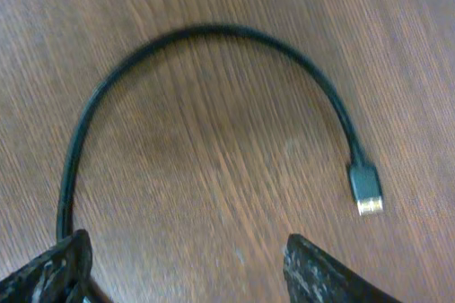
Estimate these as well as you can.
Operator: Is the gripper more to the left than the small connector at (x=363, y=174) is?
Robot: yes
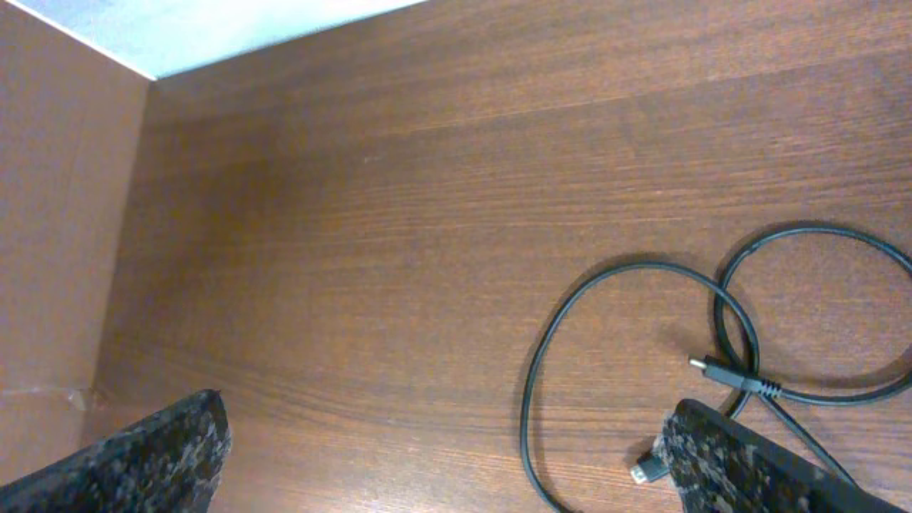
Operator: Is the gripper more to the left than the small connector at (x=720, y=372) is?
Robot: yes
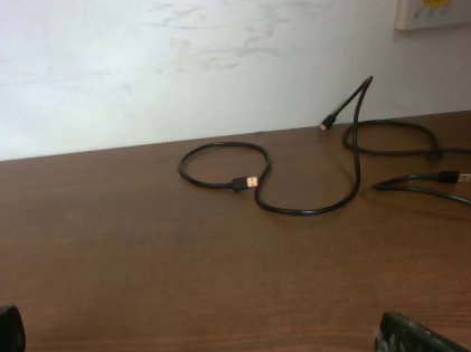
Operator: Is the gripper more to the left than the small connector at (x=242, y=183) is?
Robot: yes
